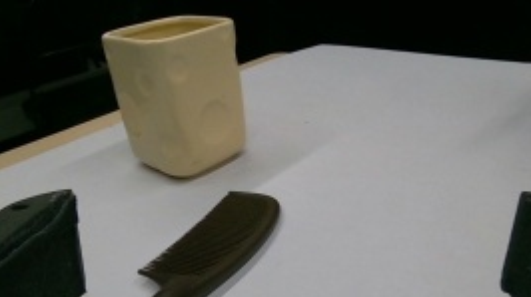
What is the direct line distance between the comb seen at column 212, row 250 and the beige container seen at column 172, row 52 in m? Reply in plain English.
=> approx 0.139 m
How wide is the beige container seen at column 172, row 52 from the gripper's point of view in m? Reply in plain English.
=> Close to 0.099 m.
Checking: how far is the comb seen at column 212, row 250 from my camera right now in m? Reply in plain English.
=> Depth: 0.256 m.
